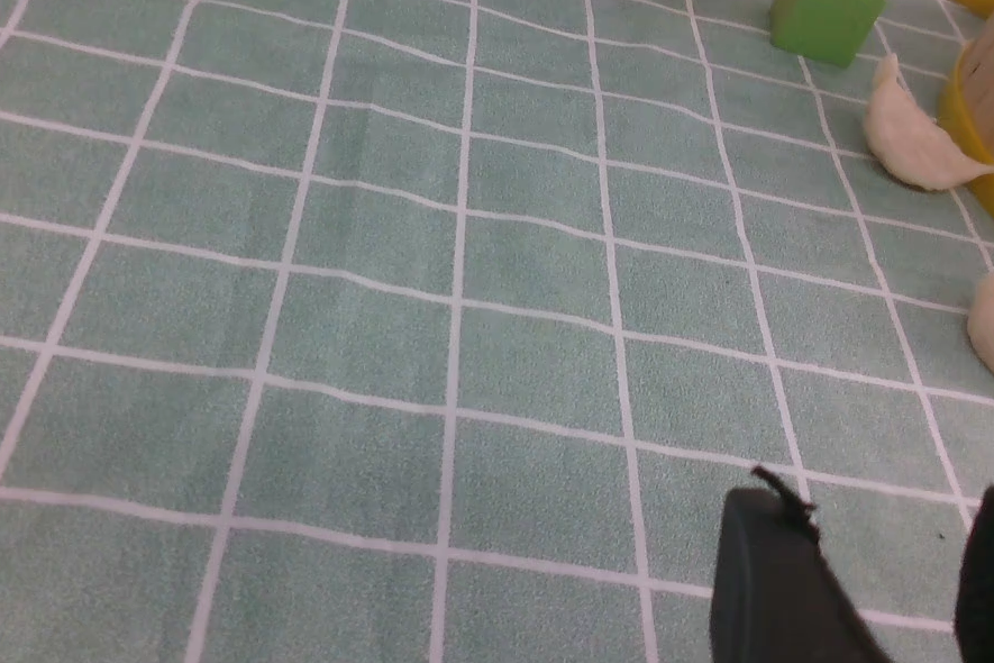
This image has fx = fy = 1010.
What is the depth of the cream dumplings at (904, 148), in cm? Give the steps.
Physical span ≈ 2.6 cm
Edges: (884, 167), (936, 120)
Span in the image = sqrt((936 - 884)^2 + (167 - 120)^2) = 70 px
Depth = focal length * physical span / span in the image = 1010 * 2.6 / 70 = 37.5 cm
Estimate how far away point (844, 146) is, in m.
0.402
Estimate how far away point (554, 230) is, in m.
0.316
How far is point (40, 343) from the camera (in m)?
0.234
